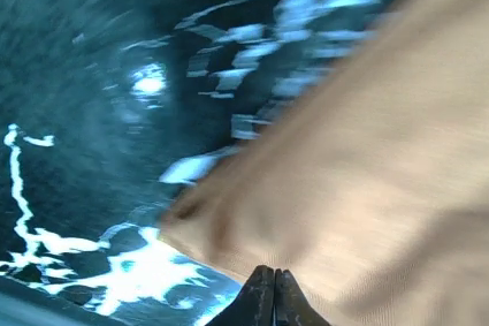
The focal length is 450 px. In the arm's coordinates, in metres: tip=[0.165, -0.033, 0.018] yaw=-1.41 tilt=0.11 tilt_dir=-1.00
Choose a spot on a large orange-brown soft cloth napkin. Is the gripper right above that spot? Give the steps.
Large orange-brown soft cloth napkin: at (450, 197)
Where the gripper would land: (272, 242)
Error right in the image ≈ 0.061 m
Error up in the image ≈ 0.015 m
Image right, in the arm's axes = (cos(yaw), sin(yaw)) = (cos(-1.41), sin(-1.41)) = (0.160, -0.987)
Image up, in the arm's axes = (-sin(yaw), cos(yaw)) = (0.987, 0.160)
Move = error right · image right + error up · image up = 0.061 · (0.160, -0.987) + 0.015 · (0.987, 0.160) = (0.025, -0.058) m
Goal = tip + move = (0.165, -0.033) + (0.025, -0.058) = (0.190, -0.091) m
Length of the move = √(0.025² + (-0.058)²) = 0.063 m
Lined up (within 0.02 m)? 0.063 ≥ 0.02, so no
